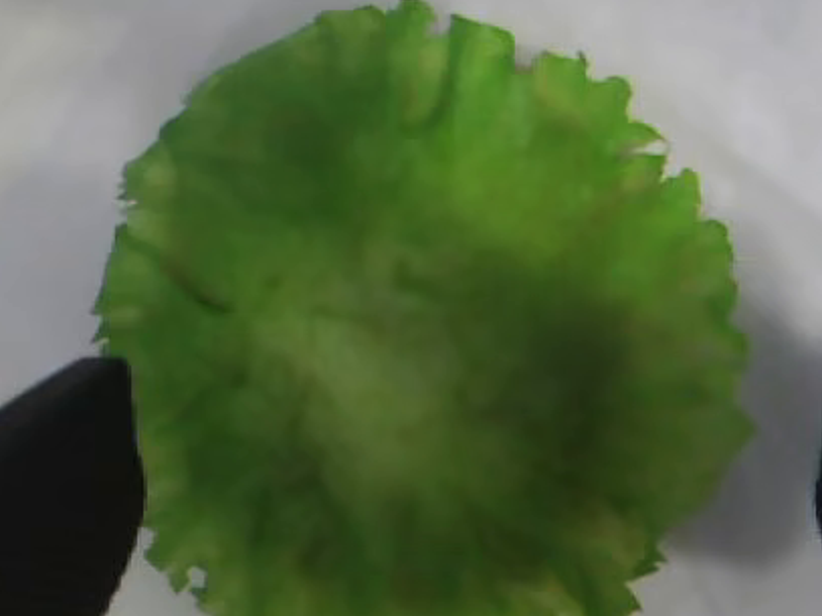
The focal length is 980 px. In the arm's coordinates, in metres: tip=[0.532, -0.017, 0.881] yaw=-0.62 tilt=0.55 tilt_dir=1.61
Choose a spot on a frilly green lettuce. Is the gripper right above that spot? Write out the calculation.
Frilly green lettuce: at (423, 360)
Going straight down, the gripper lands at: (569, 425)
Gap right in the image ≈ -0.024 m
Gap up in the image ≈ 0.009 m
Image right, in the arm's axes = (cos(yaw), sin(yaw)) = (cos(-0.62), sin(-0.62)) = (0.814, -0.581)
Image up, in the arm's axes = (-sin(yaw), cos(yaw)) = (0.581, 0.814)
Move = gap right · image right + gap up · image up = -0.024 · (0.814, -0.581) + 0.009 · (0.581, 0.814) = (-0.014, 0.021) m
Goal = tip + move = (0.532, -0.017) + (-0.014, 0.021) = (0.518, 0.004) m
Length of the move = √((-0.014)² + 0.021²) = 0.025 m
Lined up (within 0.02 m)? 0.025 ≥ 0.02, so no
